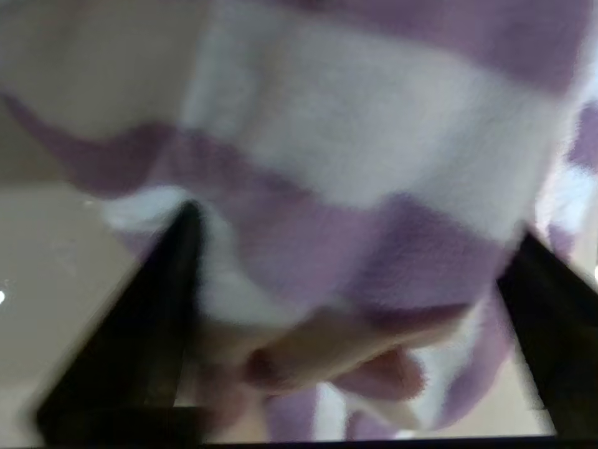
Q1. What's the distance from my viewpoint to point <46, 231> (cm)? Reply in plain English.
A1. Maybe 14.6 cm.

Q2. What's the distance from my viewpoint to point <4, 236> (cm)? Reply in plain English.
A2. Maybe 14.4 cm.

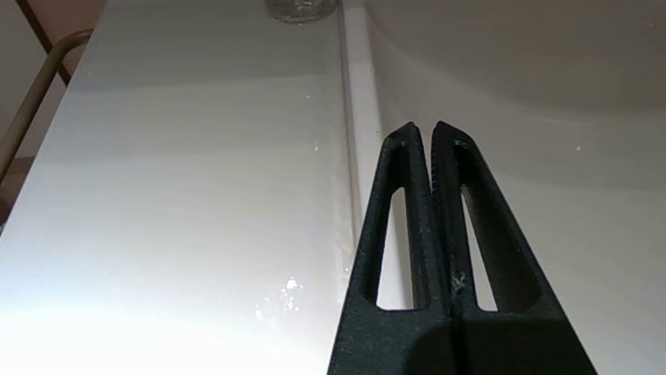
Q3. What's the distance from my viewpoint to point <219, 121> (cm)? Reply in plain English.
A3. Maybe 40.1 cm.

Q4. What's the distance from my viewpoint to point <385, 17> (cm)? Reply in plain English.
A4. Maybe 40.8 cm.

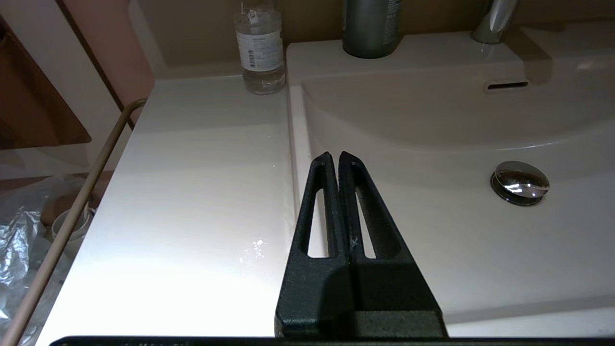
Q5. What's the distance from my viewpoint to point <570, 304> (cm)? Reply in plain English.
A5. Maybe 31.4 cm.

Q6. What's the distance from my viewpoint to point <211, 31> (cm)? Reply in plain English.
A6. Maybe 45.8 cm.

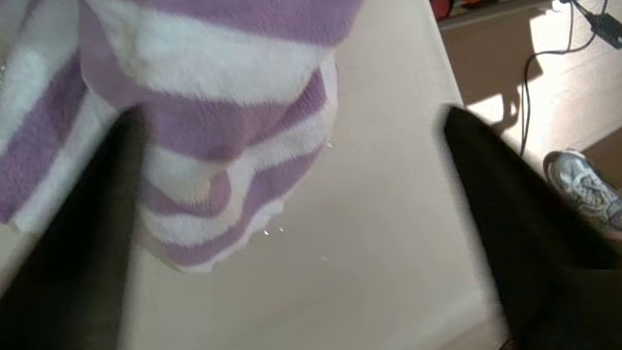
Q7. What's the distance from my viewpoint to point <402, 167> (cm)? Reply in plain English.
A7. Maybe 32.0 cm.

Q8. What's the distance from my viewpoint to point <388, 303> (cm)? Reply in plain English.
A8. Maybe 32.5 cm.

